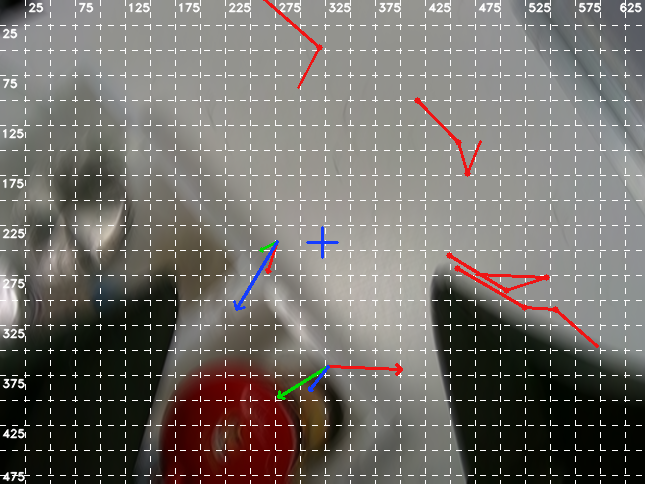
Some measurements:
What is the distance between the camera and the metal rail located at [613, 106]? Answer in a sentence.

From the viewpoint of this photo, the metal rail located at [613, 106] is 36.6 cm away.

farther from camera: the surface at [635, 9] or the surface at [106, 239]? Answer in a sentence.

Depth comparison of the surface at [635, 9] and the surface at [106, 239]: the farther is the surface at [635, 9].

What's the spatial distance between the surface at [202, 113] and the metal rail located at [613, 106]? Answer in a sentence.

In the real scene, the surface at [202, 113] and the metal rail located at [613, 106] are separated by 34.8 cm, point to point.

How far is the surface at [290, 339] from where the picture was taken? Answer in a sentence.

The distance between the lens and the surface at [290, 339] is 35.8 cm.

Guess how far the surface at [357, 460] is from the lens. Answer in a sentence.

From the look of it, the surface at [357, 460] is 25.7 cm from the camera.

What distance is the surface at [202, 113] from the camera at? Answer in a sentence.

The distance between the lens and the surface at [202, 113] is 43.2 cm.

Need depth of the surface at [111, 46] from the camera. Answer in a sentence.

Looking through the camera, the surface at [111, 46] is about 47.9 cm away.

